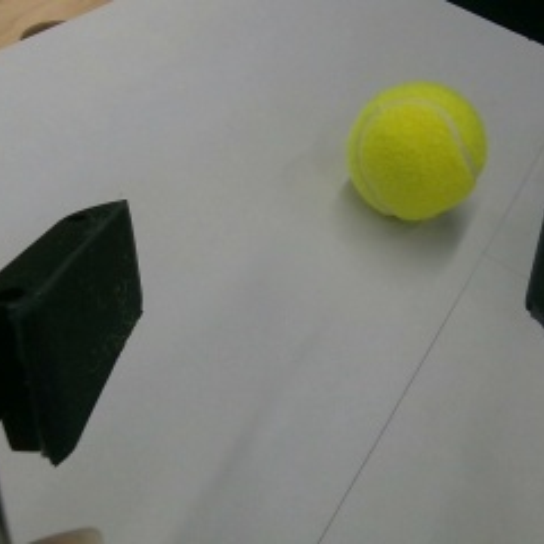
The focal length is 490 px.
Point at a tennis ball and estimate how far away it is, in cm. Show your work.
Position in the image: (415, 141)
Opposite edges: (347, 150), (486, 150)
Size in the image = 486 - 347 = 139 px
True size ~ 6.4 cm
Depth = focal length * true size / size in the image = 490 * 6.4 / 139 = 22.6 cm
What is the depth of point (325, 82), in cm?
32.7
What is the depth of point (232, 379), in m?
0.196
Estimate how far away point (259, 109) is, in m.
0.299
